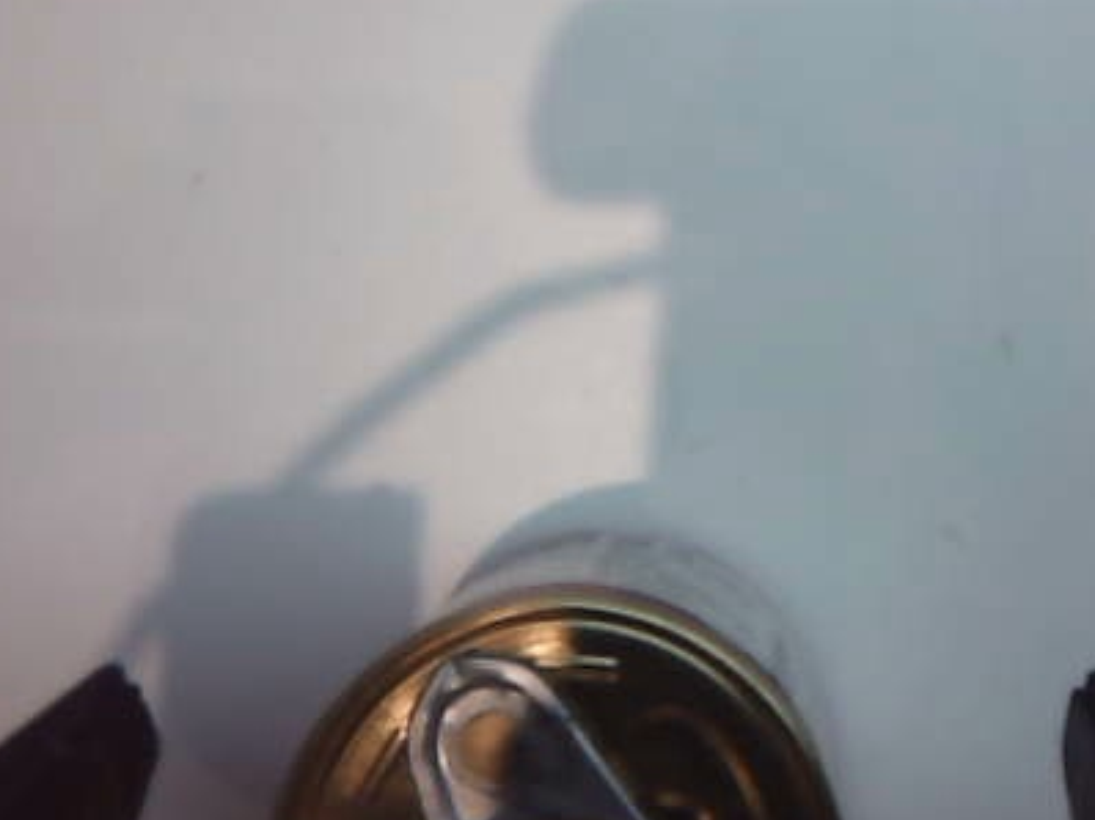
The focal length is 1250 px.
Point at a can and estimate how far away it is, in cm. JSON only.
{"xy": [595, 727], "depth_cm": 11.5}
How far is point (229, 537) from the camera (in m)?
0.156
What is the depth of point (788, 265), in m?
0.154
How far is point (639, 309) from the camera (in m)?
0.154
